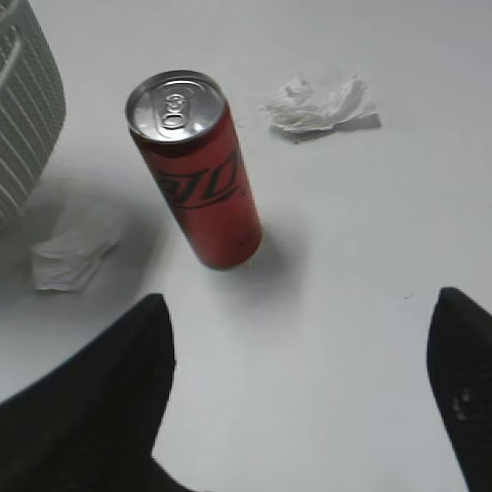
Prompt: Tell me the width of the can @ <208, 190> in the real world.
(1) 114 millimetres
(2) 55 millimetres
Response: 2

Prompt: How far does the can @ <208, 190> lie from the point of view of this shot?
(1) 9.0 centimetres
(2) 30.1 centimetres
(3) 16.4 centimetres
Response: 2

